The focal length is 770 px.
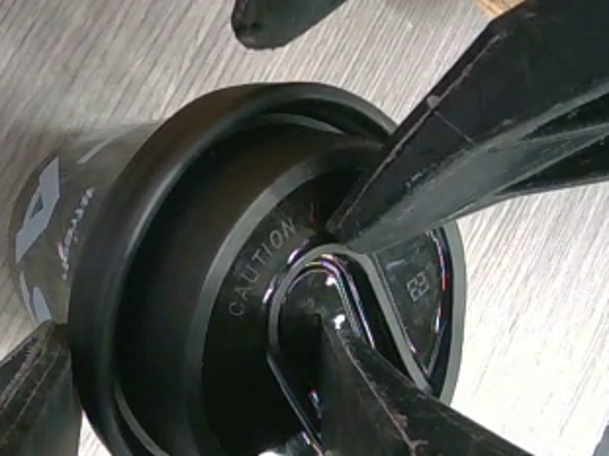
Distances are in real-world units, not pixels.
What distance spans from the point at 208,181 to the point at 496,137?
0.046 meters

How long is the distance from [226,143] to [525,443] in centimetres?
27.7

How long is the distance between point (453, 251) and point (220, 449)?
6.0cm

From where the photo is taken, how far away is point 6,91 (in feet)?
0.662

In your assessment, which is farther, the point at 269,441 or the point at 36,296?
the point at 36,296

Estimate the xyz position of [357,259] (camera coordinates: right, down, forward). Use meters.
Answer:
(0.009, 0.006, 0.138)

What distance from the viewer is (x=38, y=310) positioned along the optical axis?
18.4cm

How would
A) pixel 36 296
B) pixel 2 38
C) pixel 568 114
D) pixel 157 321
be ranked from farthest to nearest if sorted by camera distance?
1. pixel 2 38
2. pixel 36 296
3. pixel 157 321
4. pixel 568 114

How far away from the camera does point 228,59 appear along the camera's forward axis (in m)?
0.241

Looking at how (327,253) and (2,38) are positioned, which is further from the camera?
(2,38)

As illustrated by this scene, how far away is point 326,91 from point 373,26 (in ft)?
0.464

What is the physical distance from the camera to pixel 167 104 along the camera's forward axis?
9.08 inches

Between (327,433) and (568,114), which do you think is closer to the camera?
(568,114)

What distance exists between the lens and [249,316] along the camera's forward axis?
12.7 cm

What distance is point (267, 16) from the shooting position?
14.3 centimetres

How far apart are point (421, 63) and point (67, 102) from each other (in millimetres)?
136

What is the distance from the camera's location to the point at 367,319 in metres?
0.144

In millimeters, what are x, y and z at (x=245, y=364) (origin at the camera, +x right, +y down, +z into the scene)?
(-10, 23, 129)

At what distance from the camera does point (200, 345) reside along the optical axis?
0.118 m

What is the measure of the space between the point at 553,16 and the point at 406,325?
77mm

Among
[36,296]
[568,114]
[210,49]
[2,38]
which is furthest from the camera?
[210,49]

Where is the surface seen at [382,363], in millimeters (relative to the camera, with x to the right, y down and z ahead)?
(12, 21, 121)

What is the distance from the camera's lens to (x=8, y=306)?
8.23 inches
